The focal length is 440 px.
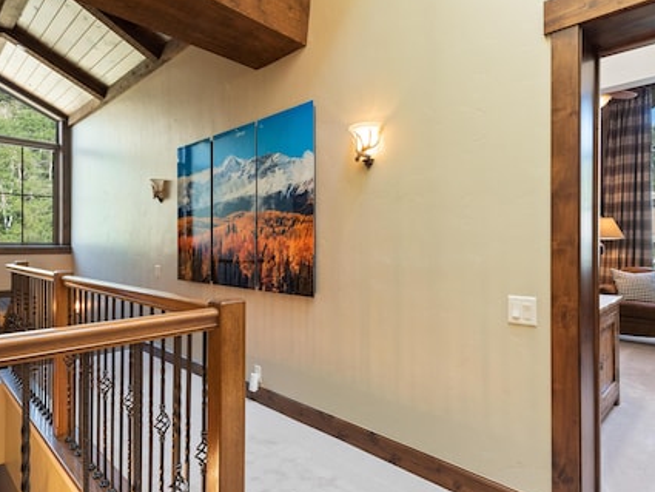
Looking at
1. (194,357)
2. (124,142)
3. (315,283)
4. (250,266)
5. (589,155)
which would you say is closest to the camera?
(589,155)

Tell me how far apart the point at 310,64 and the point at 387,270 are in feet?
5.20

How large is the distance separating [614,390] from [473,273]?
1844mm

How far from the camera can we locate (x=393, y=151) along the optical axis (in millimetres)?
2520

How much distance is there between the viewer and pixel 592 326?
184 centimetres

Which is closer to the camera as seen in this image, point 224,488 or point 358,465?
point 224,488

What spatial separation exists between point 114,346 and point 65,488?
1586 mm

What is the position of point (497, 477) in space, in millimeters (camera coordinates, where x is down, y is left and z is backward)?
(1098, -808, -1972)

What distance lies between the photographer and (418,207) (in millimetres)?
2389

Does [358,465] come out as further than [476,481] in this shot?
Yes

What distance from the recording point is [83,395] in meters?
1.41

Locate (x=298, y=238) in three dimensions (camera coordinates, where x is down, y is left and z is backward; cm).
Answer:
(-5, 20, -316)

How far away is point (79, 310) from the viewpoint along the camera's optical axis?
99.9 inches

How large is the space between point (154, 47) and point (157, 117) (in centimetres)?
73

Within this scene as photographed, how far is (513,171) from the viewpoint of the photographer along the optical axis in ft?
6.40

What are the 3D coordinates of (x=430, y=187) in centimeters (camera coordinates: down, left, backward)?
(-31, -56, -232)

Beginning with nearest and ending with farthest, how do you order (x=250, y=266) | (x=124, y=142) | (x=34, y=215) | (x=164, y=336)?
(x=164, y=336) < (x=250, y=266) < (x=124, y=142) < (x=34, y=215)

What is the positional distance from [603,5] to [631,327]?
454 cm

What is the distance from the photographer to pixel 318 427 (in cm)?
293

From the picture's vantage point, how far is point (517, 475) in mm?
1903

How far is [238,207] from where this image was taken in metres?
3.74

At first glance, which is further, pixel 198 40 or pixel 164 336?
pixel 198 40

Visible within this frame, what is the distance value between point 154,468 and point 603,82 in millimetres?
5766
